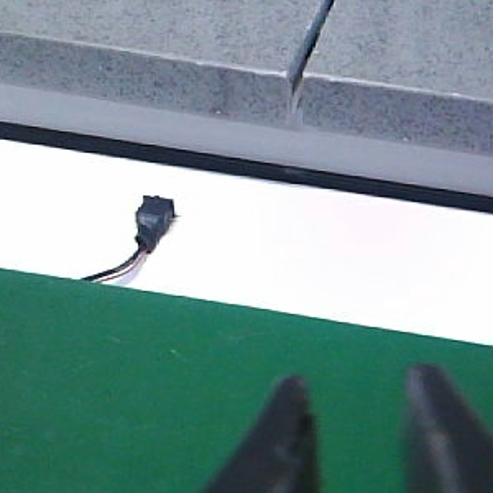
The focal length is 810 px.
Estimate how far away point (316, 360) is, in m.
0.366
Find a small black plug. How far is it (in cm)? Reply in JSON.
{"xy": [156, 211], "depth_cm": 51.8}
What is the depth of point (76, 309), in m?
0.380
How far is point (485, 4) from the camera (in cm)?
57.5
